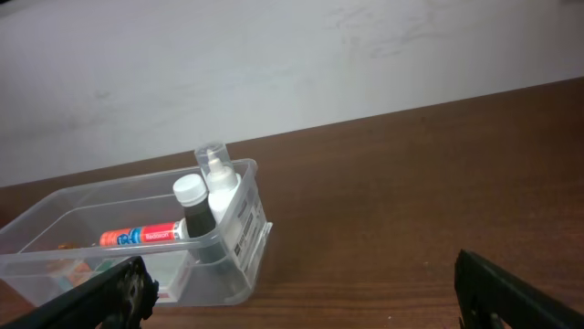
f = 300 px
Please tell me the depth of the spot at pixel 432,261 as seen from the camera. 0.276 m
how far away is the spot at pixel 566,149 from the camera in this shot 0.361 m
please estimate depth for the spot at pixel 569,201 0.293 m
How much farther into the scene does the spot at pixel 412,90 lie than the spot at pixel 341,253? 0.245 m
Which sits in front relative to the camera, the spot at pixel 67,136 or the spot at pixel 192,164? the spot at pixel 192,164
